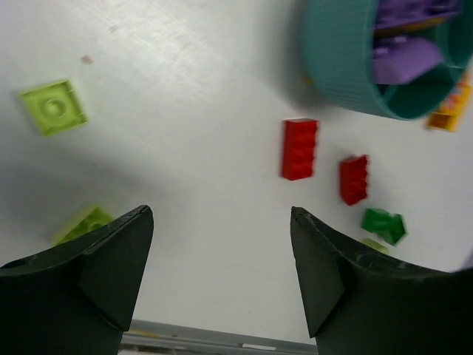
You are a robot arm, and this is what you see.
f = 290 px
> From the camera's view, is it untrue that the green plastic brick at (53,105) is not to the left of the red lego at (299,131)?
yes
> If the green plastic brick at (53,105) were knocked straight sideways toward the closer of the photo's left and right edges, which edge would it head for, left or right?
left
